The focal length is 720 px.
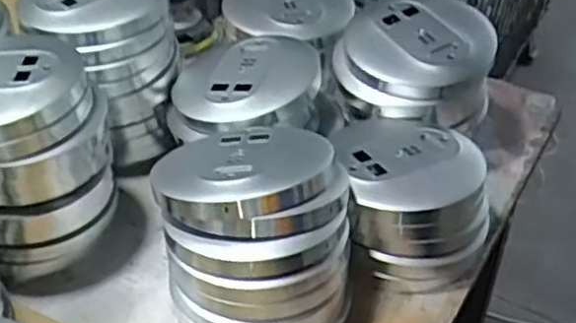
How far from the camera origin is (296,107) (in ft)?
2.12

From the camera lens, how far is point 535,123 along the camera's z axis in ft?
2.54

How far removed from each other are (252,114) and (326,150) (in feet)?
0.32

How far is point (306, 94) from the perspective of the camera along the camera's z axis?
651mm

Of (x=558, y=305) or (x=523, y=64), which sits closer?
(x=558, y=305)

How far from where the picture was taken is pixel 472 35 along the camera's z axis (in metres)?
0.67

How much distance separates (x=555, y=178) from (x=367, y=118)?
1131 mm

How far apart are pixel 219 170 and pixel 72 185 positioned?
14.0cm

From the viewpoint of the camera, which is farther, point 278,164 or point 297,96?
point 297,96

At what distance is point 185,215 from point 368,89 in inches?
9.40

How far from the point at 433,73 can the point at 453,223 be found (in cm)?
14.2

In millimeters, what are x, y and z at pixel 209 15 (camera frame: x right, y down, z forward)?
(-99, -184, 906)

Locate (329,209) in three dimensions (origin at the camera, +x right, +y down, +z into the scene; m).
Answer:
(0.029, 0.034, 0.505)

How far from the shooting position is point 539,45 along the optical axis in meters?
2.22

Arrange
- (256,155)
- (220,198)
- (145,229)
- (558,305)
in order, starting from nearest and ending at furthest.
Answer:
(220,198) < (256,155) < (145,229) < (558,305)

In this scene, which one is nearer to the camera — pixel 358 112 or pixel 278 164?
pixel 278 164

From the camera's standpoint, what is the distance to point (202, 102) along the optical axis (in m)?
0.62

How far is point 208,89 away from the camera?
0.63 metres

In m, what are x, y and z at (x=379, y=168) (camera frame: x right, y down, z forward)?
(0.073, 0.006, 0.588)

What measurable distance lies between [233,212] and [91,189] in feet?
0.51

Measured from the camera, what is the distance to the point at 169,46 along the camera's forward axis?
2.217 ft

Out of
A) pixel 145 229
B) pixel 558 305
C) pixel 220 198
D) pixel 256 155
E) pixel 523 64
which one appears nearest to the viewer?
pixel 220 198

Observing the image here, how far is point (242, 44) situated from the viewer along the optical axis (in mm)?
686
